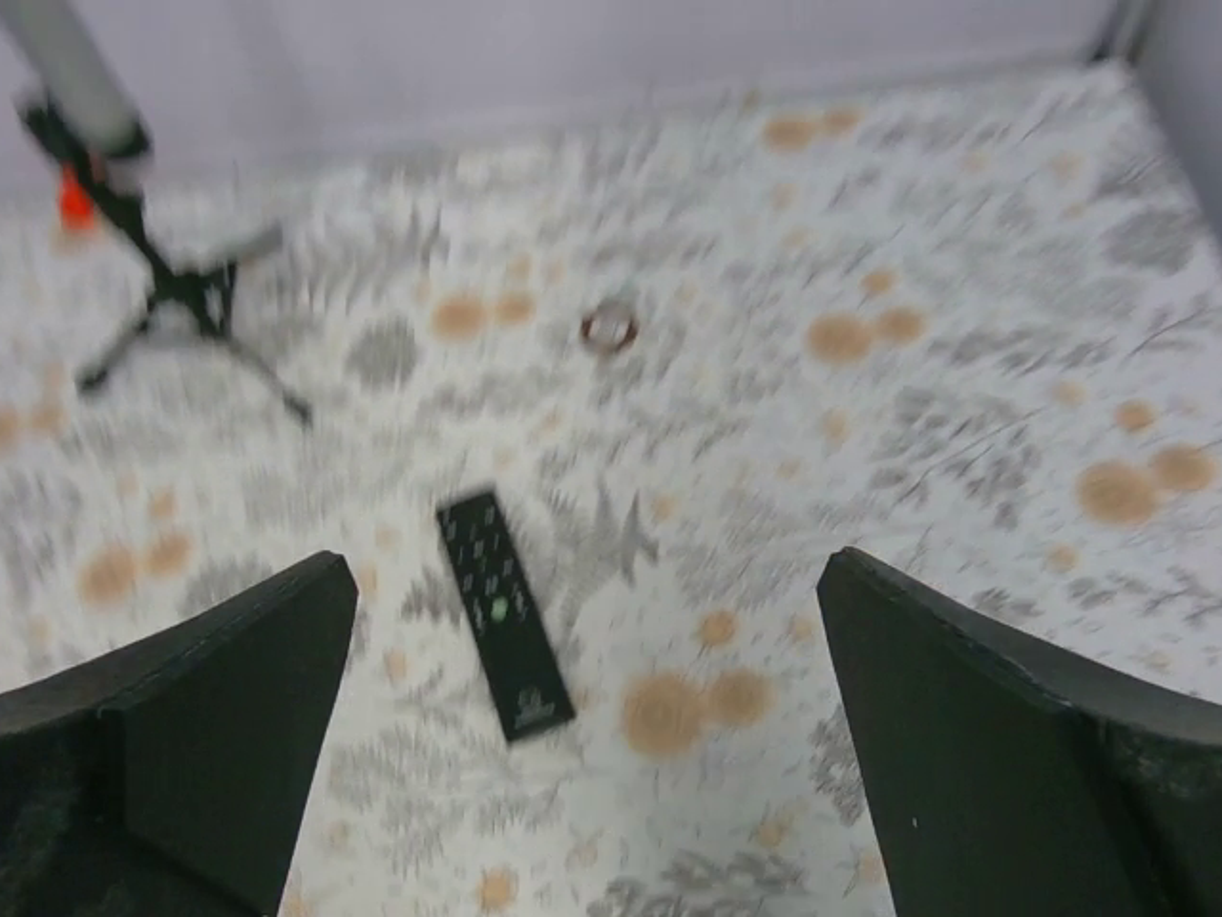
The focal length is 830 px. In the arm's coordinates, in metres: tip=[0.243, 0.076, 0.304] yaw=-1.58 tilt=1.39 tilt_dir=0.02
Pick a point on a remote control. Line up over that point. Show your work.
Remote control: at (505, 616)
Where the gripper would land: (683, 800)
Gap right in the picture ≈ -0.096 m
Gap up in the picture ≈ 0.099 m
Picture right, in the arm's axes = (cos(yaw), sin(yaw)) = (cos(-1.58), sin(-1.58)) = (-0.009, -1.000)
Picture up, in the arm's axes = (-sin(yaw), cos(yaw)) = (1.000, -0.009)
Move = gap right × picture right + gap up × picture up = -0.096 × (-0.009, -1.000) + 0.099 × (1.000, -0.009) = (0.100, 0.095) m
New position = tip + move = (0.243, 0.076) + (0.100, 0.095) = (0.343, 0.171) m
Distance to move = √(0.100² + 0.095²) = 0.138 m
Lined up before the move (within 0.02 m)? 0.138 ≥ 0.02, so no
